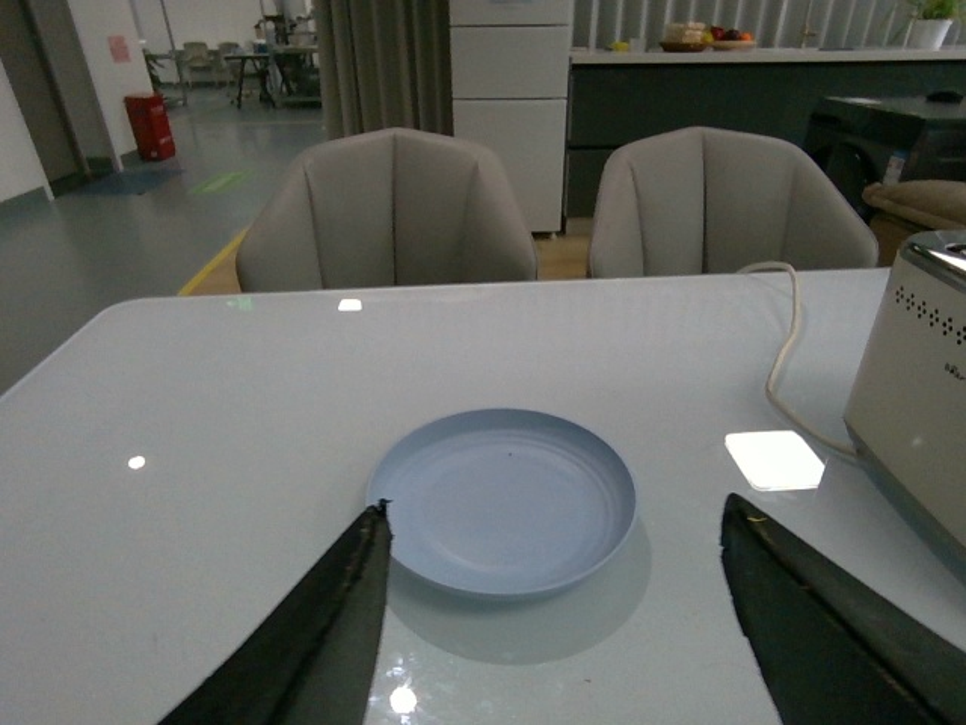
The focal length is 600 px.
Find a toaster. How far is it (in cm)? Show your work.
Position in the image: (907, 401)
Opposite edges: (904, 243), (904, 515)
Span in the image = 515 - 243 = 272 px
Physical span ≈ 20.2 cm
Distance = focal length * physical span / span in the image = 600 * 20.2 / 272 = 44.6 cm
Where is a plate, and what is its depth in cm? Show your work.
Position in the image: (510, 502)
Opposite edges: (390, 503), (636, 503)
Span in the image = 636 - 390 = 246 px
Physical span ≈ 18.2 cm
Distance = focal length * physical span / span in the image = 600 * 18.2 / 246 = 44.4 cm
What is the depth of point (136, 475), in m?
0.507
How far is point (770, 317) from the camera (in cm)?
73.7
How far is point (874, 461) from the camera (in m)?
0.473
